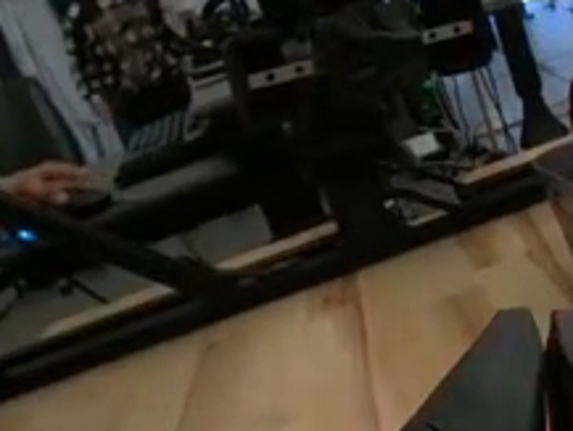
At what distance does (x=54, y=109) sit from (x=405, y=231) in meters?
4.698

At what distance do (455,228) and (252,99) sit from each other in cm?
26.6

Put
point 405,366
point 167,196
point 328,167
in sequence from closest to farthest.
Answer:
point 405,366
point 328,167
point 167,196

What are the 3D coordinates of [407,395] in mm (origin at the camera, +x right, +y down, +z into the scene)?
(74, 108, 516)

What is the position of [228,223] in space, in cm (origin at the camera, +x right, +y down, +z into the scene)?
(-6.7, 1.0, 113.3)

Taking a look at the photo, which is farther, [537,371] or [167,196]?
[167,196]

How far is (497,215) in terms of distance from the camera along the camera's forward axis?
0.755 meters

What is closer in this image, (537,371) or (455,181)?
(537,371)

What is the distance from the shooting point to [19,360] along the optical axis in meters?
0.817

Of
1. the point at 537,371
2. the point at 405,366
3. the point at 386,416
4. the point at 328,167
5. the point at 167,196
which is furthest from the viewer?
the point at 167,196

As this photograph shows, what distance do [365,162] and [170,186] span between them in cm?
43.5

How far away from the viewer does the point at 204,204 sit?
1.111 metres

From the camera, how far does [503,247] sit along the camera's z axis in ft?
2.237

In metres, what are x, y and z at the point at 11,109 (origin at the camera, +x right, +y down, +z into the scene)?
(-1.428, -0.569, 4.996)

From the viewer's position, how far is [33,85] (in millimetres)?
5109

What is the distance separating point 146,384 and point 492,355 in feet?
2.108

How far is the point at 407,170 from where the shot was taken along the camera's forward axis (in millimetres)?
809

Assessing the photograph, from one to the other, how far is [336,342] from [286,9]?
0.249m

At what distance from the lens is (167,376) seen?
702mm

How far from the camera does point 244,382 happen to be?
63.7 centimetres

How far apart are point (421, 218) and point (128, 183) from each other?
552 mm

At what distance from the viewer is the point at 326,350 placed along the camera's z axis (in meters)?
0.629

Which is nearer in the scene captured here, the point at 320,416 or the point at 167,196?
the point at 320,416
